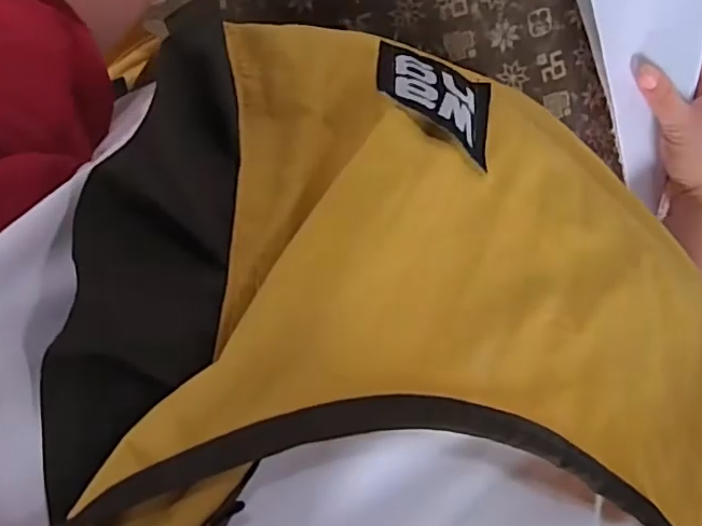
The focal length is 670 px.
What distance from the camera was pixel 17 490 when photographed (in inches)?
4.38

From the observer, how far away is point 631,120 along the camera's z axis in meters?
0.443

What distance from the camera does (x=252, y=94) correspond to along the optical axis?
0.623 feet

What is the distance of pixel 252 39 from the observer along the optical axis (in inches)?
8.20

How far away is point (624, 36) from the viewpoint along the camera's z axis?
1.351 ft

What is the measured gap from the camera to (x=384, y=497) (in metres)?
0.157

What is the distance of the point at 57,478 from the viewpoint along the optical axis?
0.116m

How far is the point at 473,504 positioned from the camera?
0.559ft
